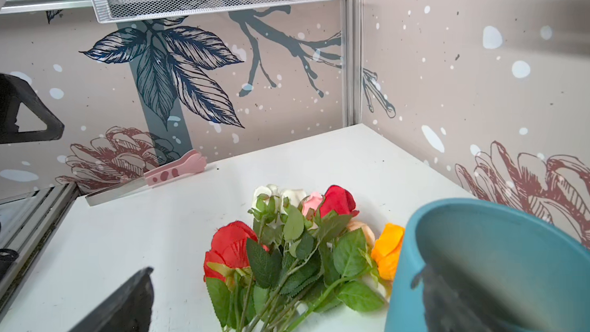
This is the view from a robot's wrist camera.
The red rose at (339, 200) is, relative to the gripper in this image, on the right.
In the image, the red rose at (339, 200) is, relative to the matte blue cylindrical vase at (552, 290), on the left.
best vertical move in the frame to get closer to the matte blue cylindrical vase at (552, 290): down
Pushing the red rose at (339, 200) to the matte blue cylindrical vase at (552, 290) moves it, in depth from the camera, closer
